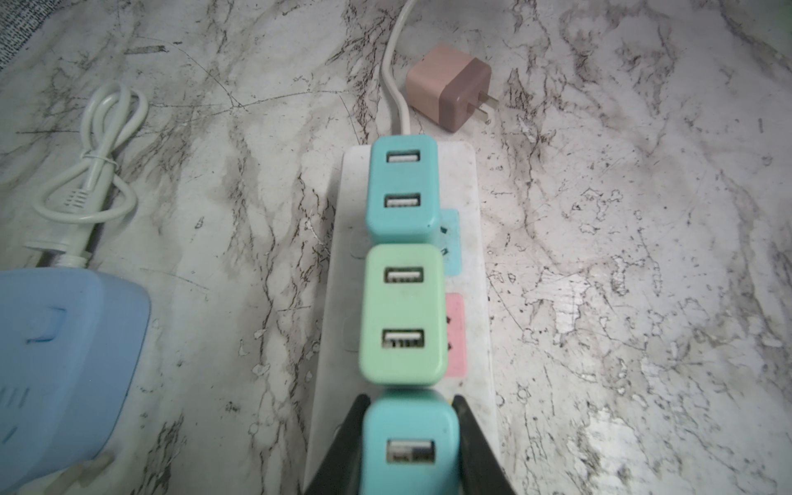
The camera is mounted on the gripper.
Looking at the image, how far left or right of the fingertips is the white power strip at <463, 284>?
=> right by 26 mm
Distance between end-effector fingertips and the teal plug at <411, 421>?
=> approximately 28 mm
Along the gripper's pointing direction, how far is the fingertip plane from the white power strip at <463, 284>?
=> approximately 41 mm
